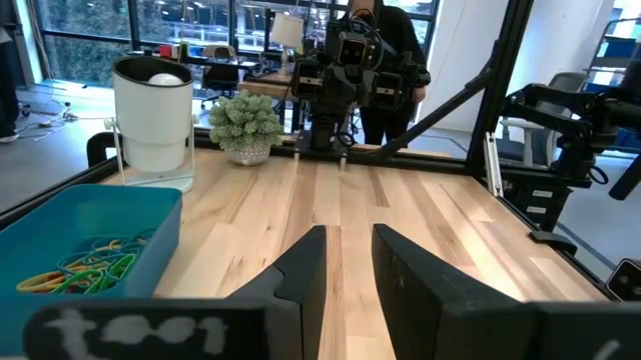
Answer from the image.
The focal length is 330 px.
depth of pixel <142, 111> = 438 mm
closest between pixel <592, 219> and pixel <334, 288> = pixel <334, 288>
pixel <532, 253> distance from pixel <592, 219> = 3232 mm
